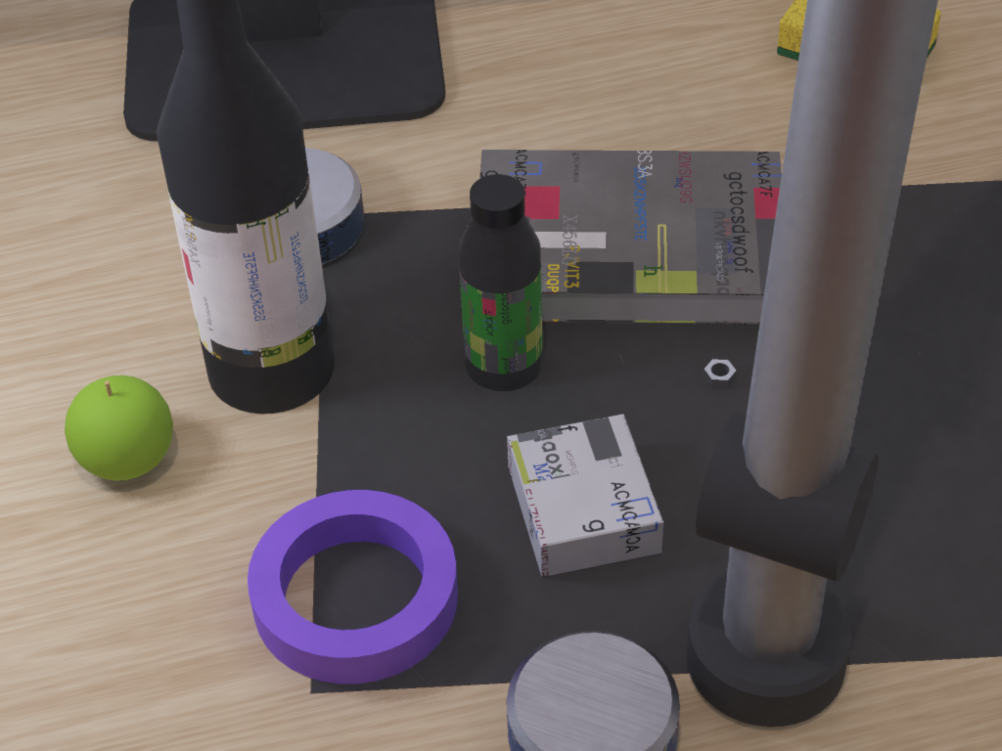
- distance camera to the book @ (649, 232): 115.7 cm
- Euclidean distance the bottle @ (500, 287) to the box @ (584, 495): 12.6 cm
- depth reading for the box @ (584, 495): 101.5 cm
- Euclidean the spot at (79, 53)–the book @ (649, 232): 45.5 cm
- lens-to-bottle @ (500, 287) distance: 104.3 cm
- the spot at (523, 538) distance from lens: 103.1 cm
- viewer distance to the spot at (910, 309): 114.2 cm
